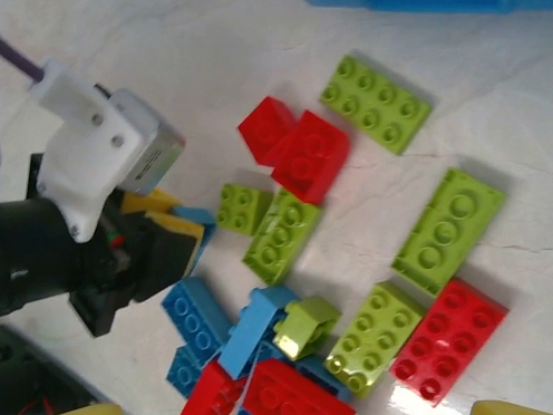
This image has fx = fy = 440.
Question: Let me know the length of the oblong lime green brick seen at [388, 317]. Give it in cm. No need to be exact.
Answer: 7

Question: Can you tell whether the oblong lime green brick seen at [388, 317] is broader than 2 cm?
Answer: yes

